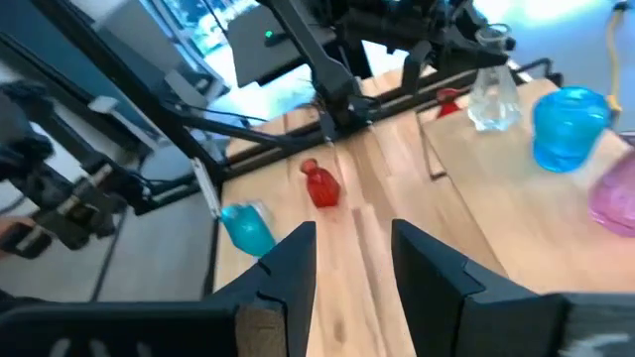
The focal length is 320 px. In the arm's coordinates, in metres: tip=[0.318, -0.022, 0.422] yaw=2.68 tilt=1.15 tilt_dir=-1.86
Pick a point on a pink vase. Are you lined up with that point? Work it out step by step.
Pink vase: pixel (611, 199)
Spot straight below the gripper: below the image
Gap right in the image ≈ 0.201 m
Gap up in the image ≈ 0.141 m
Image right, in the arm's axes = (cos(yaw), sin(yaw)) = (cos(2.68), sin(2.68)) = (-0.895, 0.445)
Image up, in the arm's axes = (-sin(yaw), cos(yaw)) = (-0.445, -0.895)
Move = gap right × image right + gap up × image up = 0.201 × (-0.895, 0.445) + 0.141 × (-0.445, -0.895) = (-0.243, -0.037) m
Target = tip + move = (0.318, -0.022) + (-0.243, -0.037) = (0.075, -0.059) m
Length of the move = √((-0.243)² + (-0.037)²) = 0.246 m
Lined up (within 0.02 m)? 0.246 ≥ 0.02, so no
